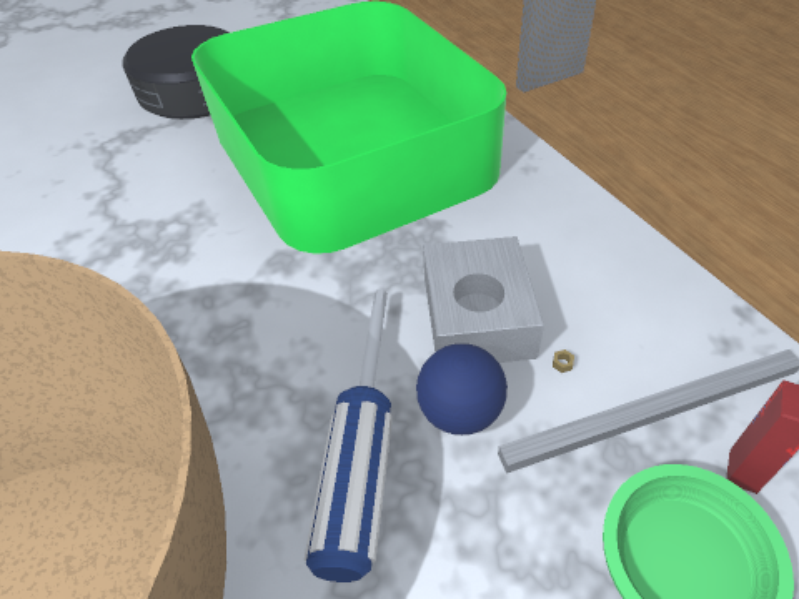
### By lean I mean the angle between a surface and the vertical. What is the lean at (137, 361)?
10°.

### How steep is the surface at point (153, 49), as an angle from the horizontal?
0°.

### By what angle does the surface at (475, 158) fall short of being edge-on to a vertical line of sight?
0°.

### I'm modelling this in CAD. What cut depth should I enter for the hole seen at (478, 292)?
1.5 cm.

